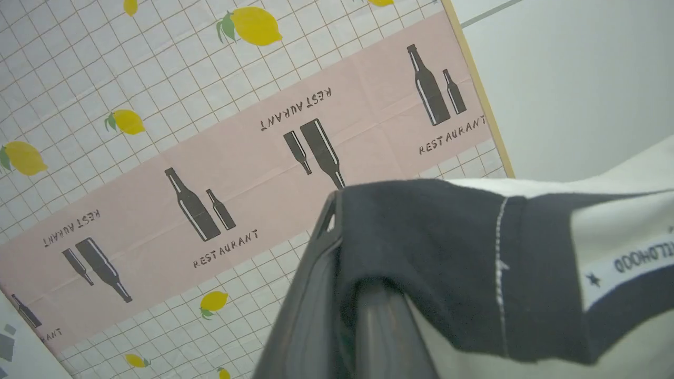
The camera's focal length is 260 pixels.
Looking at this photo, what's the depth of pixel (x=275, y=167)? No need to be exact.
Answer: approximately 0.57 m
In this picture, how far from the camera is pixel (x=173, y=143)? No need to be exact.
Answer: approximately 0.55 m
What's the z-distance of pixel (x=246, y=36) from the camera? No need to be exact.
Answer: approximately 0.52 m
